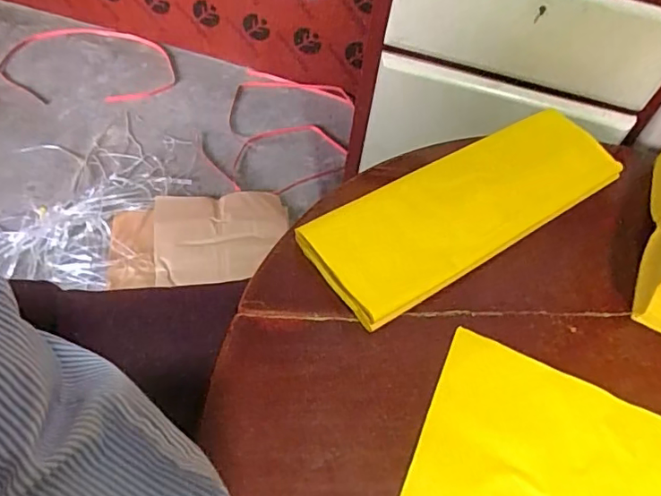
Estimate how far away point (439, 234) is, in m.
0.505
